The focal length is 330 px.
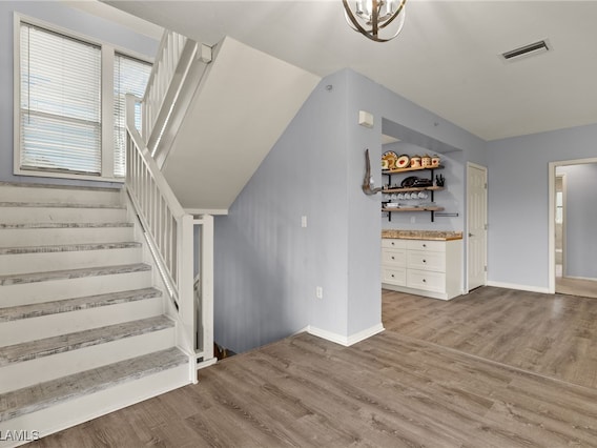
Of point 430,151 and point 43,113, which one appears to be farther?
point 430,151

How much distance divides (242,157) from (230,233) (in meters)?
1.18

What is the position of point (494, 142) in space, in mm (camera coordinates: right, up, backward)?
(3377, 1402, -5666)

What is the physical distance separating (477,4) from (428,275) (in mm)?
3514

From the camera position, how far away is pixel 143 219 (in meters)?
3.03

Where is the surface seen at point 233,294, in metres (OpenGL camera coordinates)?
(-0.86, -0.95, -4.45)

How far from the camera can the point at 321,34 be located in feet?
8.14

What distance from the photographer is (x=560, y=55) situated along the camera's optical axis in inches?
109

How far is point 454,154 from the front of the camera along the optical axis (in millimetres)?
5085

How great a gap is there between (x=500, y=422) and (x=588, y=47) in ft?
9.58

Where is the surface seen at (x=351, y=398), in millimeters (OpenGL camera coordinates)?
(341, -1114, -2121)

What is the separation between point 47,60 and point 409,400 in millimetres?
5525

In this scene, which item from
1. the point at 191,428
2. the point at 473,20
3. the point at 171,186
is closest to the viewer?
the point at 191,428

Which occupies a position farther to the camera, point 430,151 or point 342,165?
point 430,151

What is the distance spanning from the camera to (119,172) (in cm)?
486

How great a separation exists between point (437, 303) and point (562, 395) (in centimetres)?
238

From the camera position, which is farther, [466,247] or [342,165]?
[466,247]

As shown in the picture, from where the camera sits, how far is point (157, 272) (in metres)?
2.76

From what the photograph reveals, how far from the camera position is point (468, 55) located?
2.78 metres

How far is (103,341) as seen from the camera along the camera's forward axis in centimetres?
217

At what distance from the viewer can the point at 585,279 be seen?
6336 mm

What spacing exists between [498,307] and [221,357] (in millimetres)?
3865

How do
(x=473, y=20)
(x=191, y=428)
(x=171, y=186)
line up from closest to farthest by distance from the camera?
(x=191, y=428), (x=473, y=20), (x=171, y=186)
